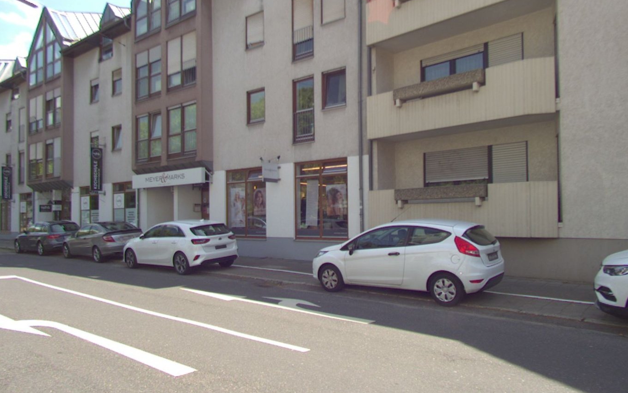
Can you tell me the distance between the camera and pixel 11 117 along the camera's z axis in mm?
31253

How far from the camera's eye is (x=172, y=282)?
1211cm

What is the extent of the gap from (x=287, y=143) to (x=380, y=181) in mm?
3825

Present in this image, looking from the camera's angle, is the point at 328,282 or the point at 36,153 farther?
the point at 36,153

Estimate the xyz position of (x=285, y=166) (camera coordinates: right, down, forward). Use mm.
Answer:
(-1026, -1004, 16163)

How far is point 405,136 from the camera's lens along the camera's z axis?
1297cm

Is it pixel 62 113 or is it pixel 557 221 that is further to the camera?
pixel 62 113

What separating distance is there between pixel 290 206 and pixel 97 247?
7.00 meters

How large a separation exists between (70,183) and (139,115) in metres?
8.10

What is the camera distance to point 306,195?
15845 millimetres

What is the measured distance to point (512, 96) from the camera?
1113cm

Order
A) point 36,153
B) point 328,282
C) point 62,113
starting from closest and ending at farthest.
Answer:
point 328,282 < point 62,113 < point 36,153

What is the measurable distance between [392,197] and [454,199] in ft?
6.33

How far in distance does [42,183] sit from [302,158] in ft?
62.7

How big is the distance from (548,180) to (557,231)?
66.1 inches

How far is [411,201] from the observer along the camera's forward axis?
12.6 meters

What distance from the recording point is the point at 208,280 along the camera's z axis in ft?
40.9

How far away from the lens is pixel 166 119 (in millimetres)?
19549

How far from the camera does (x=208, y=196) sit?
21101 mm

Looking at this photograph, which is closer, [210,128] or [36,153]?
[210,128]

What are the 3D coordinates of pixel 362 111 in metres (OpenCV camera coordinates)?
(1.48, -2.54, 14.33)

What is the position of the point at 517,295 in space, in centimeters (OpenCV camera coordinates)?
(396, 189, 924)

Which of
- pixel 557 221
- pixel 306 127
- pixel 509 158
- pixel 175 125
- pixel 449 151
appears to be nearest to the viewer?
pixel 557 221
